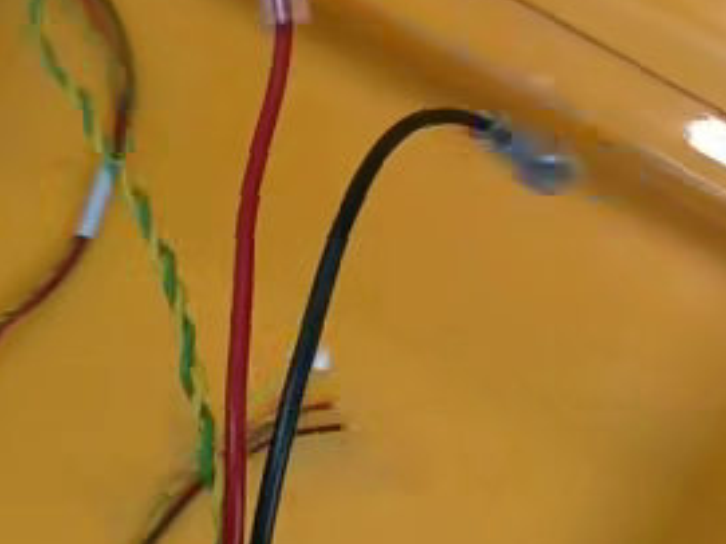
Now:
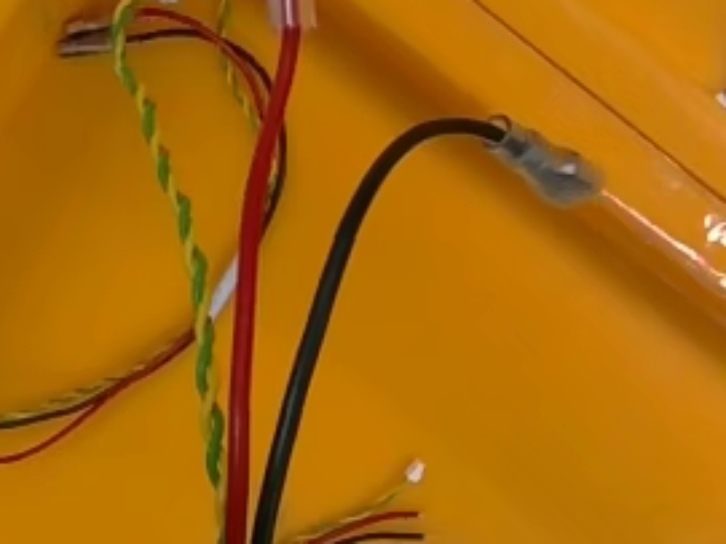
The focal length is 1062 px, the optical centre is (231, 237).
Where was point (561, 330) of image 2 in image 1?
[438, 192]
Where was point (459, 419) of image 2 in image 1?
[355, 300]
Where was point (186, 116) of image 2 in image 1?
[24, 38]
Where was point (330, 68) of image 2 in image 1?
out of view
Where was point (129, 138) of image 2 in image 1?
out of view
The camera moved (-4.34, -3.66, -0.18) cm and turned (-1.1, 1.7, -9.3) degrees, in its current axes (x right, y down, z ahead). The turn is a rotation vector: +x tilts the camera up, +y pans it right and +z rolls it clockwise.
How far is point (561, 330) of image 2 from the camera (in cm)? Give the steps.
Same point in image 1: (438, 192)
Lens distortion: small
With the camera's turn undone = (438, 192) rotated by (1.1, -1.7, 9.3) degrees = (412, 203)
Shift in x = 412 − 561 = -149 px
Pixels from centre = 412 − 231 = 181 px
Depth = (focal length × move right − pixels from centre × move ahead) / shift = (1062 × (-4.34) − 181 × (-0.18)) / (-149) = (-4609.08 − (-32.58)) / (-149) = -4576.5 / (-149) = 30.7 cm
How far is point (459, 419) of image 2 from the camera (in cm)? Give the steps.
Same point in image 1: (355, 300)
Lens distortion: small
With the camera's turn undone = (355, 300) rotated by (1.1, -1.7, 9.3) degrees = (313, 296)
Shift in x = 313 − 459 = -146 px
Pixels from centre = 313 − 231 = 82 px
Depth = (focal length × move right − pixels from centre × move ahead) / shift = (1062 × (-4.34) − 82 × (-0.18)) / (-146) = (-4609.08 − (-14.76)) / (-146) = -4594.32 / (-146) = 31.5 cm
